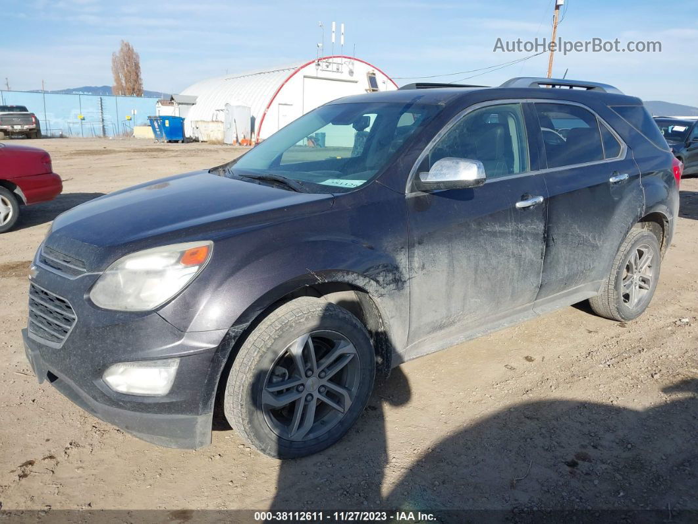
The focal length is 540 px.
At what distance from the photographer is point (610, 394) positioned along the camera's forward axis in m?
3.49

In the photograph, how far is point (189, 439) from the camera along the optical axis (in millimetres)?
2494

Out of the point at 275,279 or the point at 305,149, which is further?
the point at 305,149

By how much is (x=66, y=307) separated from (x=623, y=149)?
13.1 feet

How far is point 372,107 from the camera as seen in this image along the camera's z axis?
146 inches

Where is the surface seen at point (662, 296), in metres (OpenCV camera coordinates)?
(3.13, 0.34, 5.39)

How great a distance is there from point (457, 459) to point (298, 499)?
0.87 meters

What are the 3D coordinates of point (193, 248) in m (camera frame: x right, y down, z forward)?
(-0.70, -0.06, 2.42)

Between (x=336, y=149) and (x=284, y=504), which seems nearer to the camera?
(x=284, y=504)

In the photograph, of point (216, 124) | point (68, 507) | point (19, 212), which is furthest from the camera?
point (216, 124)

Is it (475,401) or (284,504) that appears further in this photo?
(475,401)

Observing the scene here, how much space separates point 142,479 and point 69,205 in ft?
27.3

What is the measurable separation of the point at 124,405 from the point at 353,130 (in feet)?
7.38

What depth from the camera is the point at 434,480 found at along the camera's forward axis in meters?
2.66

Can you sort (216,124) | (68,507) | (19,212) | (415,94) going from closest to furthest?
(68,507), (415,94), (19,212), (216,124)

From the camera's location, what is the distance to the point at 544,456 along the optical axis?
2852 millimetres

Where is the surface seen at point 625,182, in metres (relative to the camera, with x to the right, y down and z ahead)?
(2.10, -0.61, 4.11)

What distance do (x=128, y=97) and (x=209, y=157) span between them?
34225mm

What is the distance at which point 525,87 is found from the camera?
12.6 feet

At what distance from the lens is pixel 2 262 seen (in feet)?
20.4

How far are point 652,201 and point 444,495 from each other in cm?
312

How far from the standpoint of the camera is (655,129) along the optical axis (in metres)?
4.59

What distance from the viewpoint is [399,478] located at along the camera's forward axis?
8.78 feet
